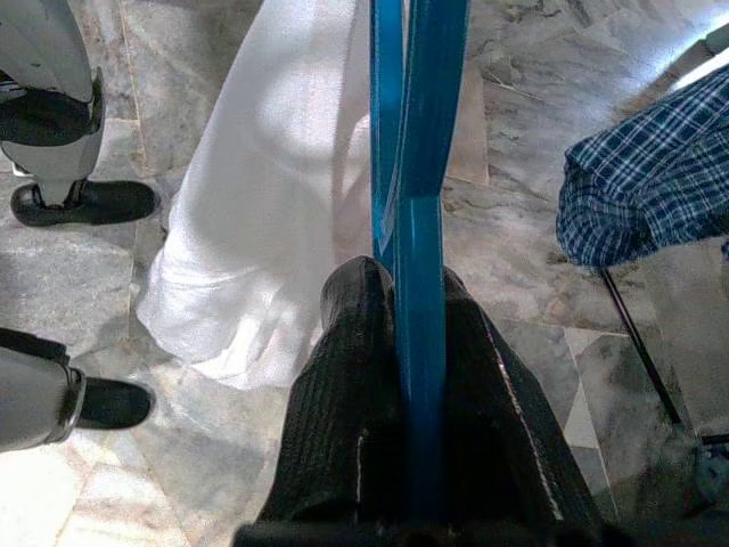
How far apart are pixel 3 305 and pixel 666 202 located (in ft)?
2.70

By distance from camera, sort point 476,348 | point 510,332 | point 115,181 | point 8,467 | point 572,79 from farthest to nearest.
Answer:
1. point 572,79
2. point 510,332
3. point 115,181
4. point 8,467
5. point 476,348

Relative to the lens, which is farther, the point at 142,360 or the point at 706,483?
the point at 706,483

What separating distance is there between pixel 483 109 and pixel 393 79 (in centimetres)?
102.3

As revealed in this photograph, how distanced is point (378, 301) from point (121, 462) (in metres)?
0.70

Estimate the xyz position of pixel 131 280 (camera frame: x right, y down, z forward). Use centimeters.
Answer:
(-35.1, 1.9, 68.9)

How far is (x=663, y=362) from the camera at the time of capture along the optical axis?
102.3 centimetres

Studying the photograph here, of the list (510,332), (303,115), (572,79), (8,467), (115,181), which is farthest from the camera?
(572,79)

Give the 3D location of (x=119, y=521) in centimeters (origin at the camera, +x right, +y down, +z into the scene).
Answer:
(-33.0, 34.1, 61.4)

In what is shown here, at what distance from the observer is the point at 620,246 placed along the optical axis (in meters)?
0.52

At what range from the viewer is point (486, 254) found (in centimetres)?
94.4

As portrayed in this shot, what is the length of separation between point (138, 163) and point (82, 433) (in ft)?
1.35

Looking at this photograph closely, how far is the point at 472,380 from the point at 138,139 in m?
0.82

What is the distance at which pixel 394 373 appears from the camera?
2.46 inches

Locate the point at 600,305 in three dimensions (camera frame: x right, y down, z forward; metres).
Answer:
(0.525, 0.084, 1.011)

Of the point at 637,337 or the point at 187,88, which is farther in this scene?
the point at 637,337

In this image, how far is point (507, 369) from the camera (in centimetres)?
6.1

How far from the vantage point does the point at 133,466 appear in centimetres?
63.4

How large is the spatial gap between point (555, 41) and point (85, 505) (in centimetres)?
141.3

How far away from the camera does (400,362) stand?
0.205 ft

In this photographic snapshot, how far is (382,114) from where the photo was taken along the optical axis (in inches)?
4.46

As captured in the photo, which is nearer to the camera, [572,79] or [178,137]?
[178,137]

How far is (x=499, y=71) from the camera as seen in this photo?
3.623 ft
